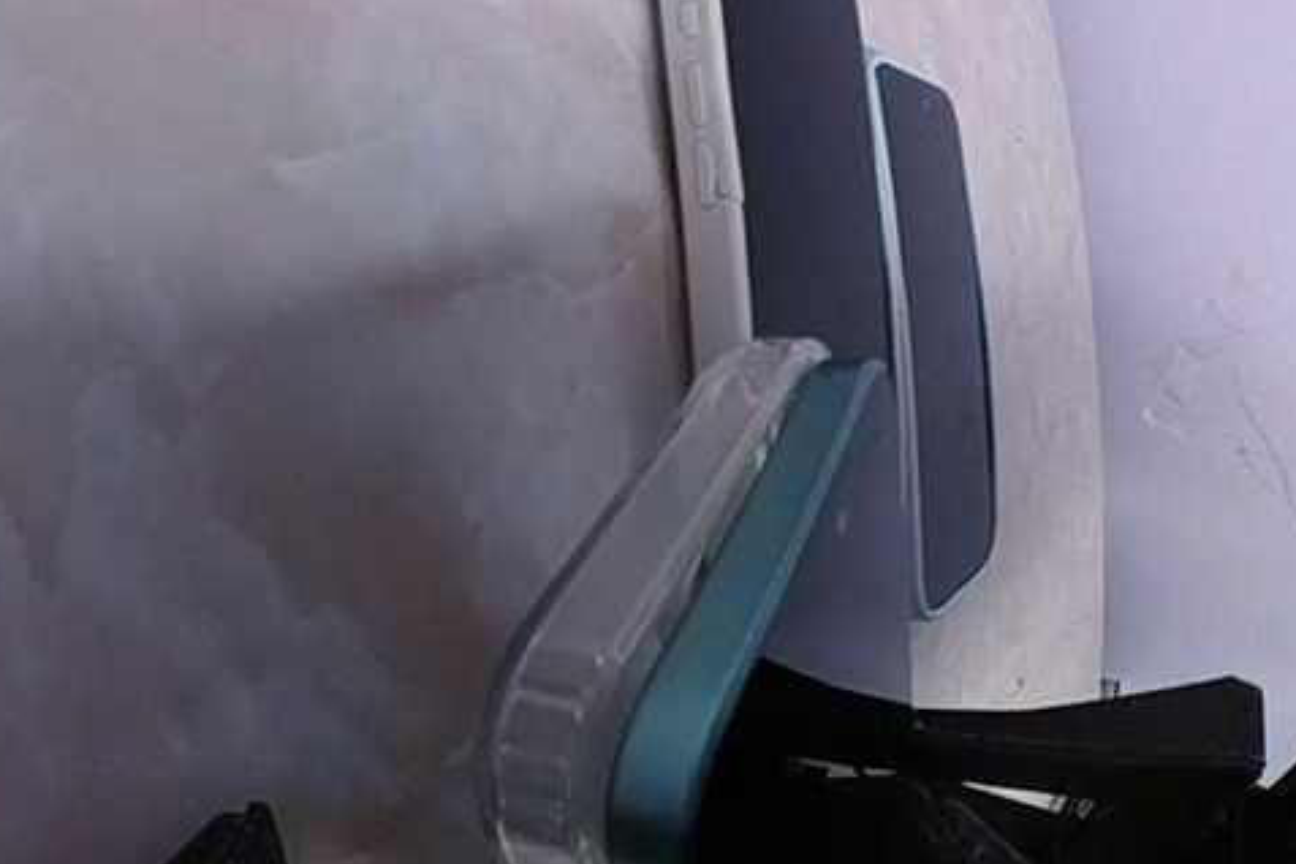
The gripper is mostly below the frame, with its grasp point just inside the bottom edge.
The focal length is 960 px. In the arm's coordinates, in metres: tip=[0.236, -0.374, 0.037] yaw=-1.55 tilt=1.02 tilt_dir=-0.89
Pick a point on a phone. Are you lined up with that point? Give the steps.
Phone: pixel (941, 379)
Spot straight below the gripper: (395, 804)
Gap right in the image ≈ 0.174 m
Gap up in the image ≈ 0.065 m
Image right, in the arm's axes = (cos(yaw), sin(yaw)) = (cos(-1.55), sin(-1.55)) = (0.021, -1.000)
Image up, in the arm's axes = (-sin(yaw), cos(yaw)) = (1.000, 0.021)
Move = gap right * image right + gap up * image up = 0.174 * (0.021, -1.000) + 0.065 * (1.000, 0.021) = (0.069, -0.173) m
Goal = tip + move = (0.236, -0.374) + (0.069, -0.173) = (0.305, -0.547) m
Distance to move = sqrt(0.069^2 + (-0.173)^2) = 0.186 m
Lined up (within 0.02 m)? 0.186 >= 0.02, so no
